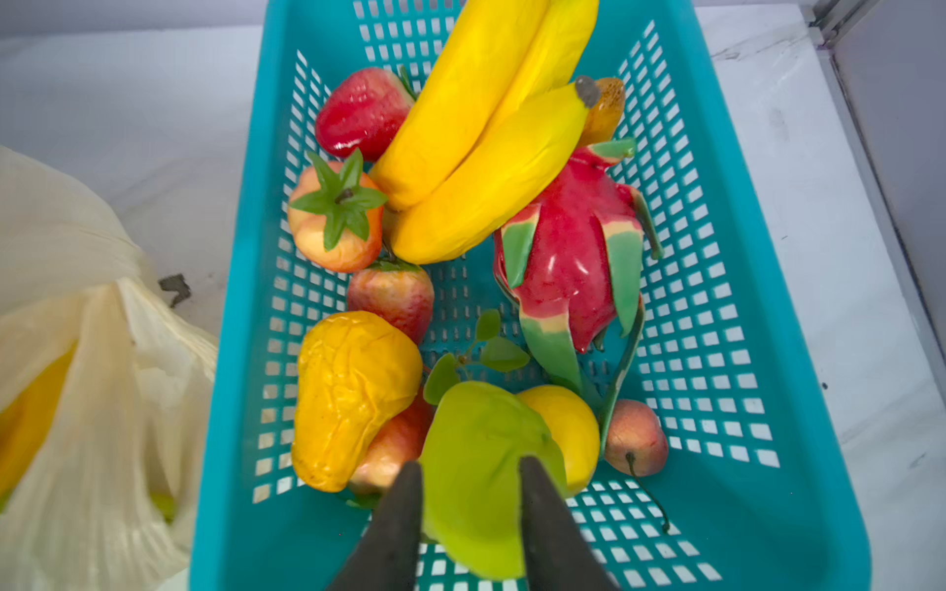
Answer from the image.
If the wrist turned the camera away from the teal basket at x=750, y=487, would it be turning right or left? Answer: Left
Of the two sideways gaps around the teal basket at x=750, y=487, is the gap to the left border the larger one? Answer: Yes
